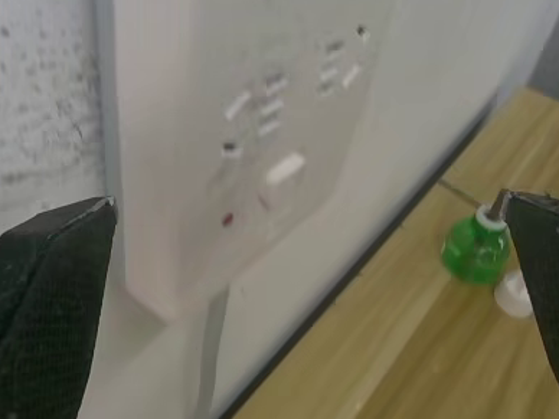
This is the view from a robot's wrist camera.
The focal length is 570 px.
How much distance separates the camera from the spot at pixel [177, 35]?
12 cm
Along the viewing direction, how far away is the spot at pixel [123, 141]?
13 cm
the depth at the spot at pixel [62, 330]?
8 cm
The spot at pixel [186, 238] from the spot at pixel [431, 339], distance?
29 cm
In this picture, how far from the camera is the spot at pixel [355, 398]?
37 cm
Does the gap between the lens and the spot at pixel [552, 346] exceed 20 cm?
no
